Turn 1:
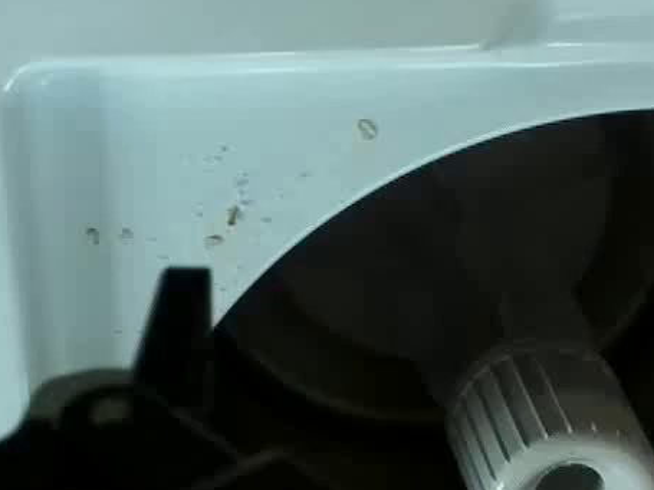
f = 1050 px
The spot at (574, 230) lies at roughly 101 centimeters from the camera.
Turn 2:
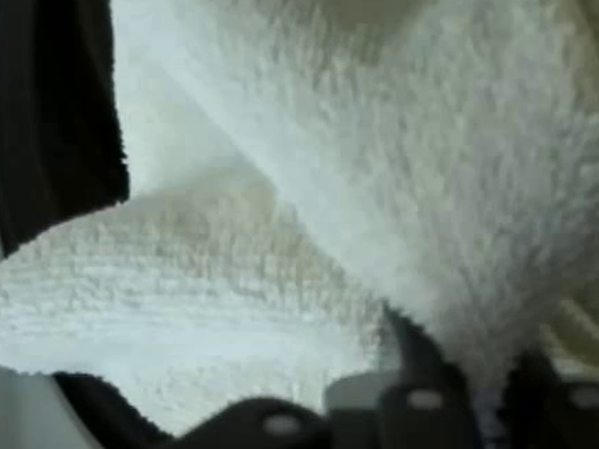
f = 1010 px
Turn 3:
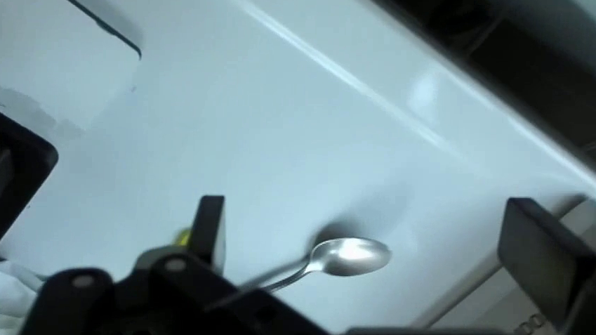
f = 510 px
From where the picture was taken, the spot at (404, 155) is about 31 centimeters away.
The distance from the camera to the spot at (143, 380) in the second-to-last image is 18 centimeters.
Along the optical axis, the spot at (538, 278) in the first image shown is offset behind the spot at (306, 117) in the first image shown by 32 centimeters.
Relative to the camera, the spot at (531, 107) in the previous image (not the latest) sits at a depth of 14 centimeters.
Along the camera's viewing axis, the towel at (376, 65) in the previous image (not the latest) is 15 centimeters out.
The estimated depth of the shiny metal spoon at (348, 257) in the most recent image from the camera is 33 centimeters.
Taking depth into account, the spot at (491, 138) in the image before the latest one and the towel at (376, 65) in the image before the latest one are 2 centimeters apart.
